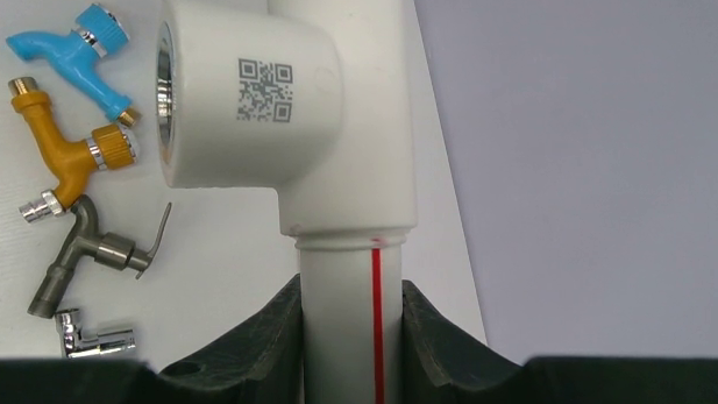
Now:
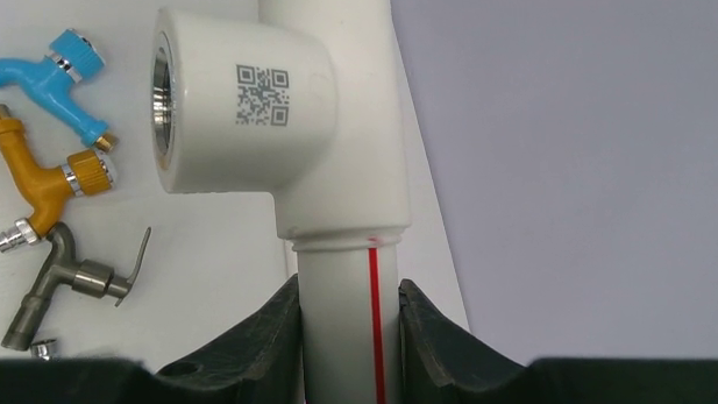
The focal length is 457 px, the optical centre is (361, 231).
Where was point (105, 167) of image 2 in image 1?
[128, 141]
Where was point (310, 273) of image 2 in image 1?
moved
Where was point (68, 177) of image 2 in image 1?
[92, 151]
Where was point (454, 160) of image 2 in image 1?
[471, 145]
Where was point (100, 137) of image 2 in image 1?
[123, 112]
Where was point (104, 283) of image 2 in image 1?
[125, 256]
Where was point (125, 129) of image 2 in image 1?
[147, 105]
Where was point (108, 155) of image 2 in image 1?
[131, 130]
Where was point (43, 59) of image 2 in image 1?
[70, 34]
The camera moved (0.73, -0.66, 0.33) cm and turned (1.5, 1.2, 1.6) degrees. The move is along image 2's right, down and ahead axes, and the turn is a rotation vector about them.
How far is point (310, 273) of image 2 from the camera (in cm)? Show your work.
Same point in image 1: it moved, so can't triangulate
Depth ~ 11.3 cm
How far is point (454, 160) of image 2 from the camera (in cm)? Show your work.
Same point in image 1: (471, 145)
Lens distortion: small
With the camera's turn undone = (471, 145) rotated by (-1.5, -1.2, -1.6) degrees = (458, 155)
Shift in y = 155 - 160 = -5 px, too small to triangulate
Depth ~ 64.9 cm
